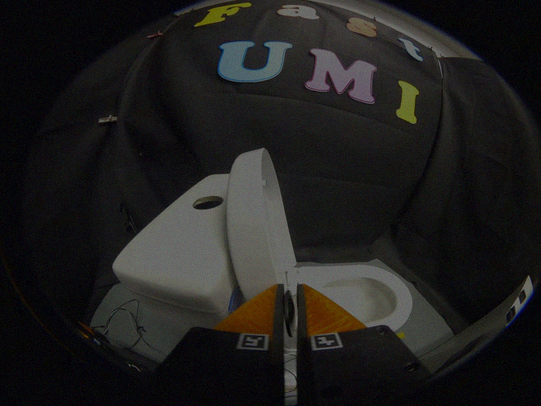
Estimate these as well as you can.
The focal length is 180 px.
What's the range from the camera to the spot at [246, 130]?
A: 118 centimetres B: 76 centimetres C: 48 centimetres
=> B
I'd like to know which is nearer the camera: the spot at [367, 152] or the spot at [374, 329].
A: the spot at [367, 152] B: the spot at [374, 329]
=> B
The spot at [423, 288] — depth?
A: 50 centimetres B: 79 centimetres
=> B
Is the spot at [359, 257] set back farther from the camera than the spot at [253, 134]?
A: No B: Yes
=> B
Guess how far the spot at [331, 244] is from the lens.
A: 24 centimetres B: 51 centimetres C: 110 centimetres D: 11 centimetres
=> C
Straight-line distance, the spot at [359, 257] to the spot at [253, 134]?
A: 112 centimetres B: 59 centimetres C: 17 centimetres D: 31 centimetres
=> A
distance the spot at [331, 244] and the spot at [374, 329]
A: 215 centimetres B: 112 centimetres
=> B
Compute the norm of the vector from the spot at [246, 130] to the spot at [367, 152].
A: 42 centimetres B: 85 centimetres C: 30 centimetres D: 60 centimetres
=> D
